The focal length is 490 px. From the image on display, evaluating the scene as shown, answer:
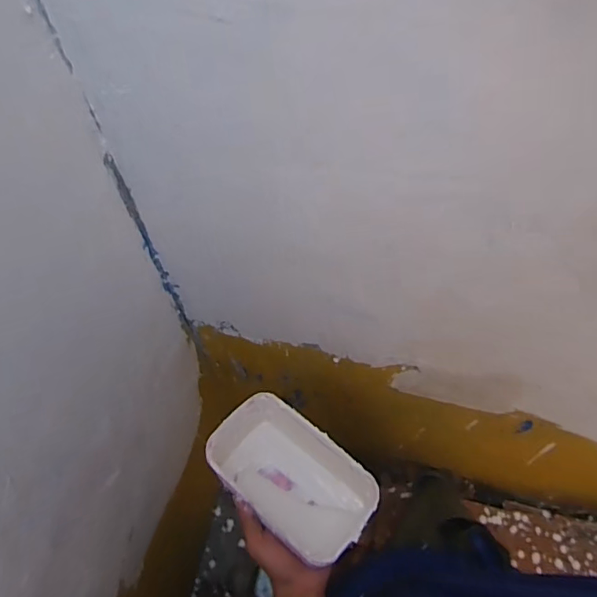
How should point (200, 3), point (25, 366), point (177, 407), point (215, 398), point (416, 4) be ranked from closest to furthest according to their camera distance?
1. point (416, 4)
2. point (200, 3)
3. point (25, 366)
4. point (177, 407)
5. point (215, 398)

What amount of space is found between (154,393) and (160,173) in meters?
0.42

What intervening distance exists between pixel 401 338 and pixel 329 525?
0.37 metres

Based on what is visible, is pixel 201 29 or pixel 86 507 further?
pixel 86 507

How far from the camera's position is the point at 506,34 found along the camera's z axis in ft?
1.24

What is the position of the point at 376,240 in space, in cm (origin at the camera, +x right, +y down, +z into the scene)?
(9.9, -7.3, 62.5)

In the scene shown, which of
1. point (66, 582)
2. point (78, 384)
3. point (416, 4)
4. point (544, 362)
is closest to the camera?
point (416, 4)

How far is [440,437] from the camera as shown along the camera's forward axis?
1229 mm

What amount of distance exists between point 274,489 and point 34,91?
50.1 centimetres

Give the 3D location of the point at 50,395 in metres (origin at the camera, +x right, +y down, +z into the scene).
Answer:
(-0.294, 0.115, 0.582)

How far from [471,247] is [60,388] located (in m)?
0.54

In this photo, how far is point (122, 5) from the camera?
0.45 meters

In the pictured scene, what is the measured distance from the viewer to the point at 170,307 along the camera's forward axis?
0.90 m

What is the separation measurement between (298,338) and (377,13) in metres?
0.63

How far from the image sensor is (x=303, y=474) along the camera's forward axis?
1.997 feet

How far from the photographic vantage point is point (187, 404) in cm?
107.7

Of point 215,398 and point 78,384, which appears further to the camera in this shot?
point 215,398

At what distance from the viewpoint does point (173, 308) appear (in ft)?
2.99

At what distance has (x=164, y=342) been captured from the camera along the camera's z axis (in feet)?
2.94

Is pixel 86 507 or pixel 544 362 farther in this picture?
pixel 544 362

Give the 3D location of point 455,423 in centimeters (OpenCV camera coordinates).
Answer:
(37.2, 29.4, 116.0)

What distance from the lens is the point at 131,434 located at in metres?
0.82

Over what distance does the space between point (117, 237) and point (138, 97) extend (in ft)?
0.67
